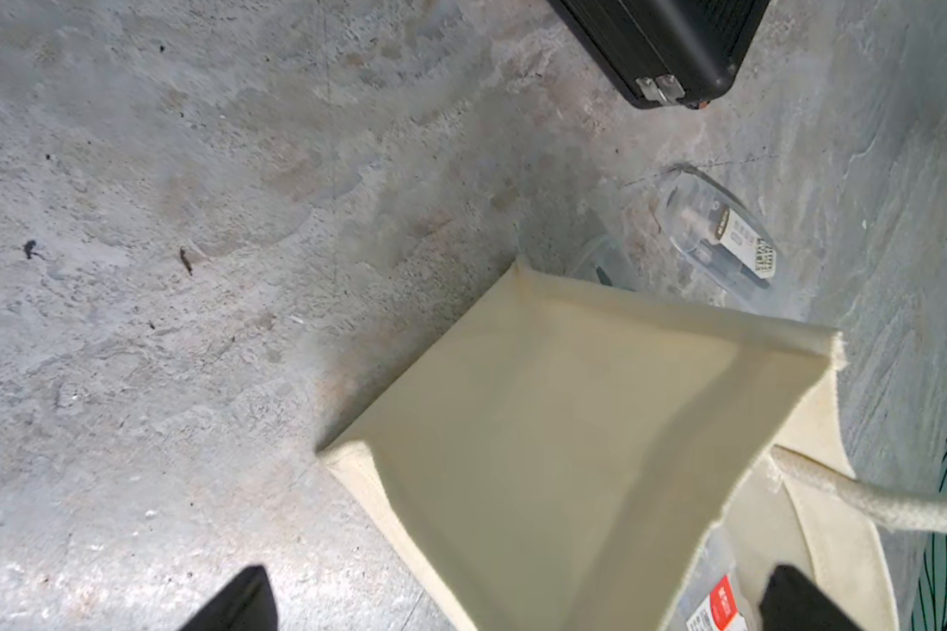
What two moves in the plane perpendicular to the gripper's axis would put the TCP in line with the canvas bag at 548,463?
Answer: right: 1.0 cm; down: 4.7 cm
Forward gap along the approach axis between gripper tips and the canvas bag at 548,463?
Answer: 7.1 cm
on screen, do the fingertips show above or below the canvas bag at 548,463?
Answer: below
